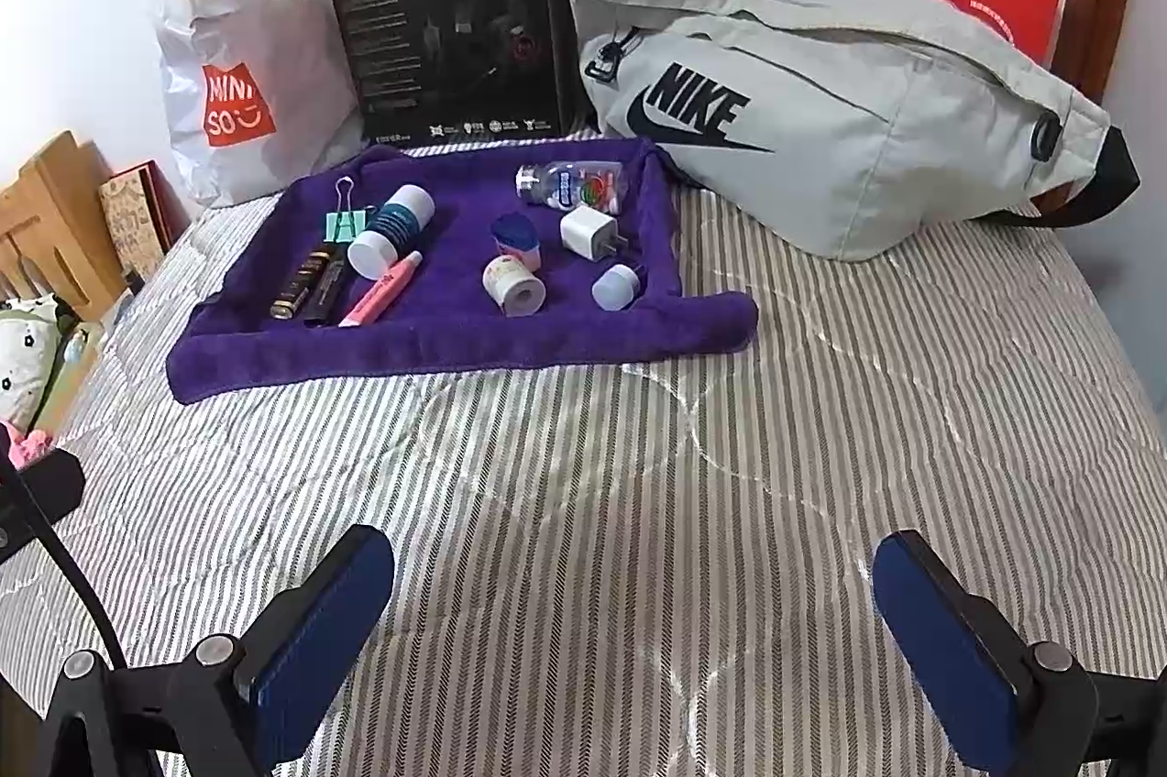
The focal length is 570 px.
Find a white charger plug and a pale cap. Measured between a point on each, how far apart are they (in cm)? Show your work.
White charger plug: pixel (586, 230), depth ≈ 36.2 cm
Pale cap: pixel (618, 288), depth ≈ 33.4 cm
Gap across the image ≈ 4.8 cm
Depth gap = 36.2 - 33.4 = 2.8 cm
Straight-line distance = √(gap across the image² + depth gap²) = √(4.8² + 2.8²) = 5.6 cm
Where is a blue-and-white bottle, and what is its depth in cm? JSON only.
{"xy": [389, 233], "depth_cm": 36.6}
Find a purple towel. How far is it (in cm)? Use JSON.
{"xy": [402, 347], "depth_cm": 30.7}
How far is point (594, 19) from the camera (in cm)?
41.5
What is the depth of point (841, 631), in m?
0.219
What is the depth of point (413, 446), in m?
0.293
